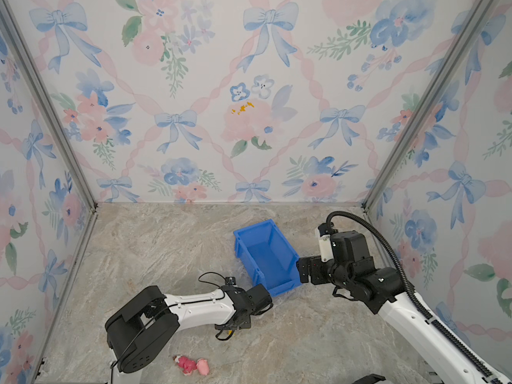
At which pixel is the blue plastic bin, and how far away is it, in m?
(262, 249), 1.075 m
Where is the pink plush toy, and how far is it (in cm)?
(187, 366), 79.3 cm
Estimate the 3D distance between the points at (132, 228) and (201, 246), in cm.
29.1
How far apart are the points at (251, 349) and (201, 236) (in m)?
0.457
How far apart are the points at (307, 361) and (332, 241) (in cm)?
42.2
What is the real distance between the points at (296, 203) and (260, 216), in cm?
19.0
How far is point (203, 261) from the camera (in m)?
1.052
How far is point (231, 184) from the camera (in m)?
1.187
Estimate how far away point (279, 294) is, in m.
0.945
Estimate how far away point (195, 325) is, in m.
0.564
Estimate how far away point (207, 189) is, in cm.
120.7
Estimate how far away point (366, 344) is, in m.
0.864
